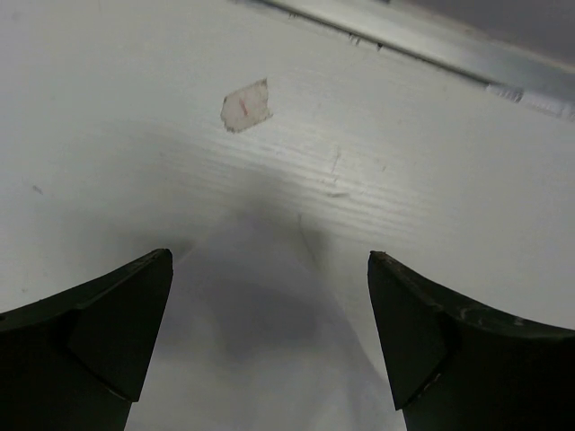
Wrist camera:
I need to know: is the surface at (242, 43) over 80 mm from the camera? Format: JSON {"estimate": true}
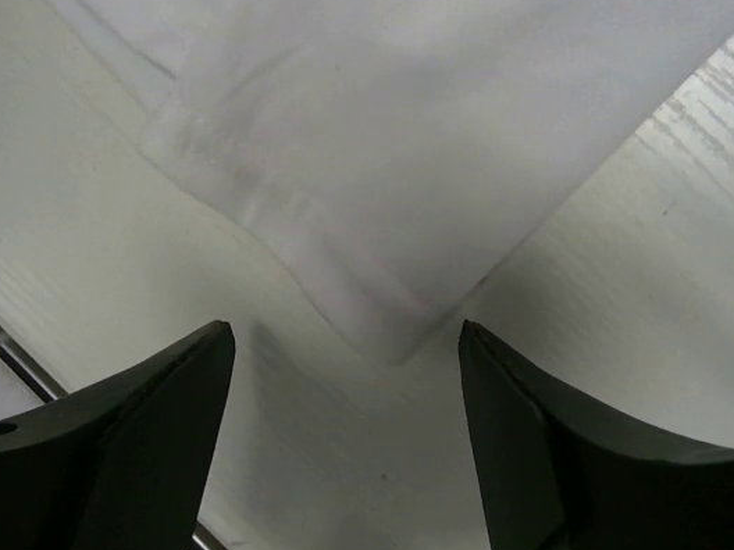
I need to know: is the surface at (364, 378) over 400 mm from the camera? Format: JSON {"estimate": false}
